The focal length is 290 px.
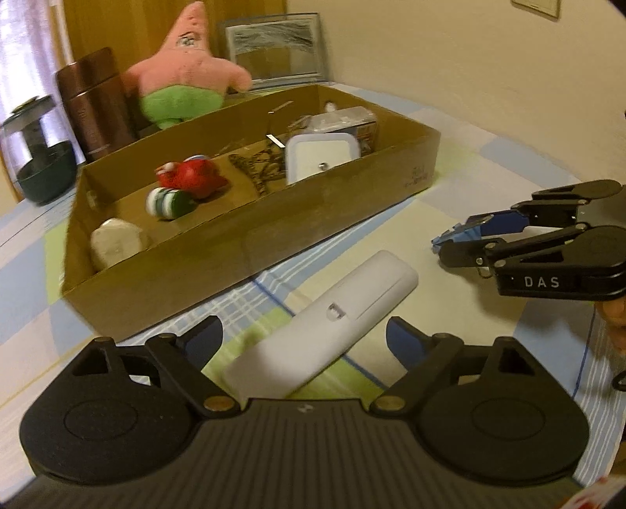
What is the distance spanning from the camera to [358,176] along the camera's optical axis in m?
0.211

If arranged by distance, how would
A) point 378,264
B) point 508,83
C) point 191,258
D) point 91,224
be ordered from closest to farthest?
point 191,258 < point 378,264 < point 91,224 < point 508,83

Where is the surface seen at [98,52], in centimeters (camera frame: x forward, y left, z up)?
(28.1, 31.3, 29.8)

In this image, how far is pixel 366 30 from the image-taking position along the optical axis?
45.7cm

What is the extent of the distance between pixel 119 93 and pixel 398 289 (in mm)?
481

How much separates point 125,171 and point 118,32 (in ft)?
1.055

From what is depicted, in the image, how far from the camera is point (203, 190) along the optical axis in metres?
0.271

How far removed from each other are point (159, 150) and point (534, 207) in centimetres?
38.2

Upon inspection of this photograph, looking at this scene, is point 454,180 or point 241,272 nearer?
point 241,272

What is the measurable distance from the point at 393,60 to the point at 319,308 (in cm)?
51.9

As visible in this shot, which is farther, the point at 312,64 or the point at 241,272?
the point at 312,64

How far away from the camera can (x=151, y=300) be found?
17.1 centimetres

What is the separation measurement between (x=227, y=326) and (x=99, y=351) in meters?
0.118

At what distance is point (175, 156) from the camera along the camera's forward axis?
32.1 centimetres

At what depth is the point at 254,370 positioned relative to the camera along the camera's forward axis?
0.157 meters

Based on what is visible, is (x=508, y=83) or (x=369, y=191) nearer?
(x=369, y=191)

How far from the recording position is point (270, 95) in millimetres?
343

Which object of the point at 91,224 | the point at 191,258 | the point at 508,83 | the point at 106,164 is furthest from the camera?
the point at 508,83

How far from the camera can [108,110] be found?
34.0 cm

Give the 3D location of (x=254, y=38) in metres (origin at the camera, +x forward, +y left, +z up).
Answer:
(0.488, 0.103, 0.437)

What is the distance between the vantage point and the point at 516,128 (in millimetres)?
365

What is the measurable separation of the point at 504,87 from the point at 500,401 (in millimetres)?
503

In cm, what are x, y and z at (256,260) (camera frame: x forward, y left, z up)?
(20.6, 3.4, -0.8)
